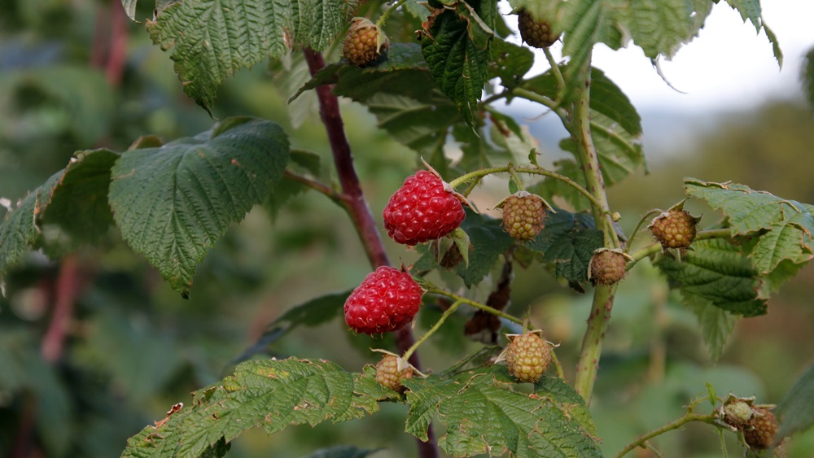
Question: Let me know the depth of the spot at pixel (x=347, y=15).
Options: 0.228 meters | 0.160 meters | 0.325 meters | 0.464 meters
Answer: 0.325 meters

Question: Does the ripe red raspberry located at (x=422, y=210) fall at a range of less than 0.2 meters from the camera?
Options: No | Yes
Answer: No

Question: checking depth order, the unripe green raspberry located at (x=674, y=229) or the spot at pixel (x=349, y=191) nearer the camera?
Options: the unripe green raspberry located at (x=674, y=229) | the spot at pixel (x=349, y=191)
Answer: the unripe green raspberry located at (x=674, y=229)

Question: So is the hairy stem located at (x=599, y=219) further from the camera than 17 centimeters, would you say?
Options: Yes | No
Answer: Yes

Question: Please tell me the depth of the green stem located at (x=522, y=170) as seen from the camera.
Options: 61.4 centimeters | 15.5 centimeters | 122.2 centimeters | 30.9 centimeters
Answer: 30.9 centimeters

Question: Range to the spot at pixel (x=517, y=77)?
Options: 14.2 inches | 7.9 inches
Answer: 14.2 inches

